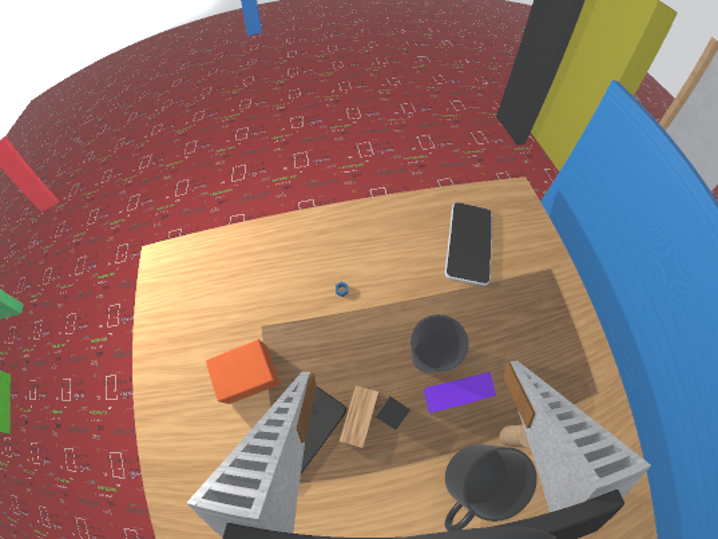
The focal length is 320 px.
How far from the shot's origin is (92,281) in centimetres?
127.3

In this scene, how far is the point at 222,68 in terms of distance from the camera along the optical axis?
2.119 metres

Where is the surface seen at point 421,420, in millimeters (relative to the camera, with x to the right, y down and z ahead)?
(83, 208, 406)

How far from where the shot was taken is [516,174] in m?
1.505

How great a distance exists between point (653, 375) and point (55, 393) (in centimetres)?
216.8

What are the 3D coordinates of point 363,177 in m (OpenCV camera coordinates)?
(0.016, -0.437, 1.495)

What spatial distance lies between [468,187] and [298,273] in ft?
1.178

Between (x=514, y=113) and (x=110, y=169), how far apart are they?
2549 millimetres

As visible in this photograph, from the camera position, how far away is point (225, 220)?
1.403m

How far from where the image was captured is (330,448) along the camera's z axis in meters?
0.392

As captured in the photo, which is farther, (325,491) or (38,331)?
(38,331)

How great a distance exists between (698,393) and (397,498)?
54.0 centimetres

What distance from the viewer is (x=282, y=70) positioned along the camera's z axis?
6.655 ft

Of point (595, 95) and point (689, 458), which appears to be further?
point (595, 95)

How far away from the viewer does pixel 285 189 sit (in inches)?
58.02

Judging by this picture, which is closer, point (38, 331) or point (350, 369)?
point (350, 369)

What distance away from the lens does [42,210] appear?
5.003 ft
